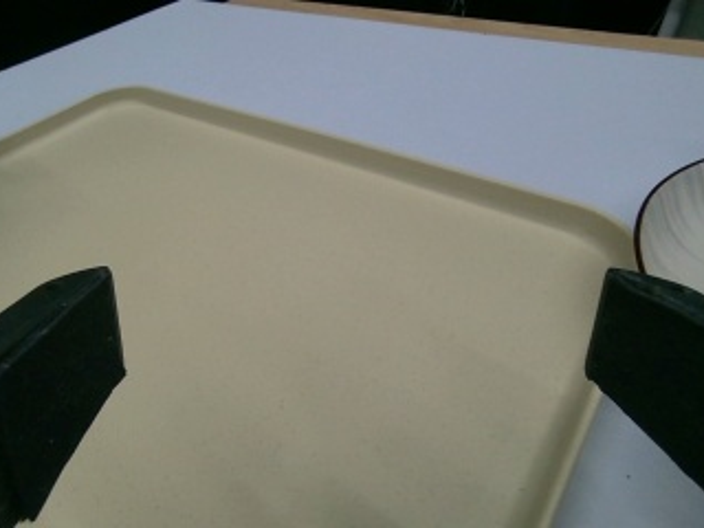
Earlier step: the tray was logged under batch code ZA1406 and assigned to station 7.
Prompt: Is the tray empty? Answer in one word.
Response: Yes

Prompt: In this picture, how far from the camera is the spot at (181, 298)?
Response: 208 millimeters

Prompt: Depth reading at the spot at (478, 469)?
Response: 148 millimeters

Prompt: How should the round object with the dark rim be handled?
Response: Grip it gently by the rim and keep it level, as it may be breakable.

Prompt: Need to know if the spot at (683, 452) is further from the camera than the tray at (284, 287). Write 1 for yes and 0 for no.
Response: 0

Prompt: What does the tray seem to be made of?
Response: The tray seems to be made of molded plastic.

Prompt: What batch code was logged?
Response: The batch code logged was ZA1406.

